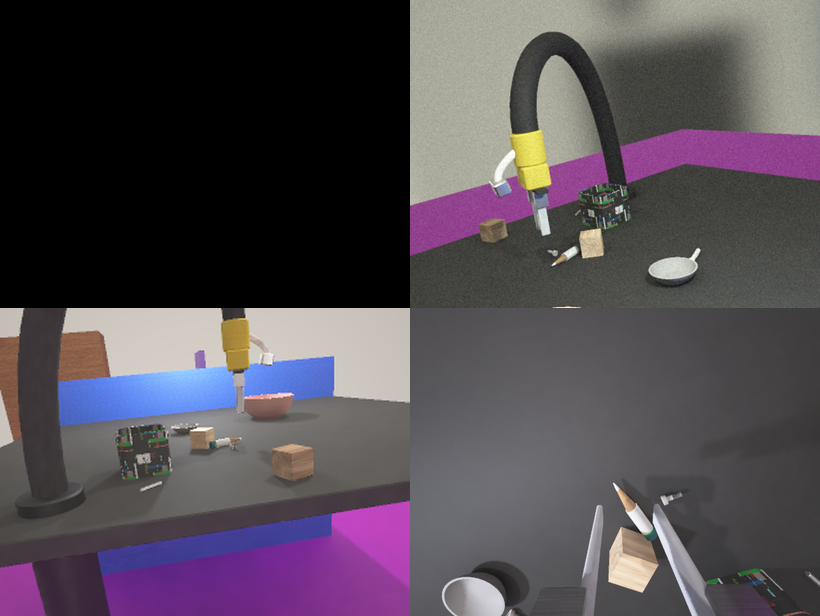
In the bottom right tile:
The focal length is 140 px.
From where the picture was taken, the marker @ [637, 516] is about 16.9 cm away.
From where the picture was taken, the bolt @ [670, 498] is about 17.3 cm away.
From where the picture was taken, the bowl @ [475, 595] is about 21.1 cm away.
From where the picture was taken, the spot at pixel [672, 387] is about 15.3 cm away.
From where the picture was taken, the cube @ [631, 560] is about 15.3 cm away.
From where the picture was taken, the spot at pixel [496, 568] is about 20.6 cm away.
